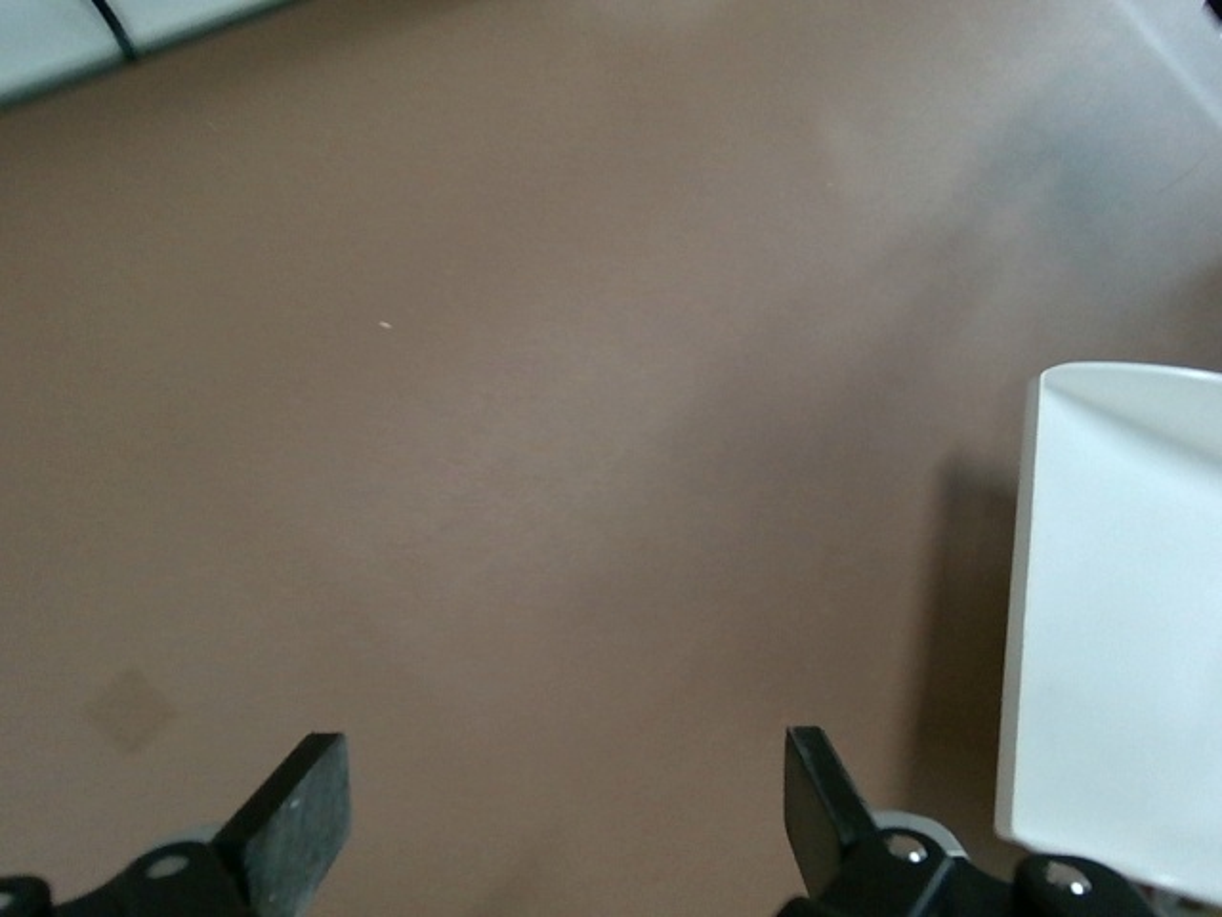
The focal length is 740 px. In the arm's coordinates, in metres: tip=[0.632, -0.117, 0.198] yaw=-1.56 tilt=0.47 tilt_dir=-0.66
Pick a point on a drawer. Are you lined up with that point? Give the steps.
Drawer: pixel (1127, 612)
Going straight down, the gripper lands at: (467, 712)
Error right in the picture ≈ 0.355 m
Error up in the picture ≈ 0.043 m
Picture right, in the arm's axes = (cos(yaw), sin(yaw)) = (cos(-1.56), sin(-1.56)) = (0.011, -1.000)
Picture up, in the arm's axes = (-sin(yaw), cos(yaw)) = (1.000, 0.011)
Move = error right × picture right + error up × picture up = 0.355 × (0.011, -1.000) + 0.043 × (1.000, 0.011) = (0.047, -0.355) m
New position = tip + move = (0.632, -0.117) + (0.047, -0.355) = (0.679, -0.472) m
Distance to move = √(0.047² + (-0.355)²) = 0.358 m
Lined up (within 0.02 m)? 0.358 ≥ 0.02, so no
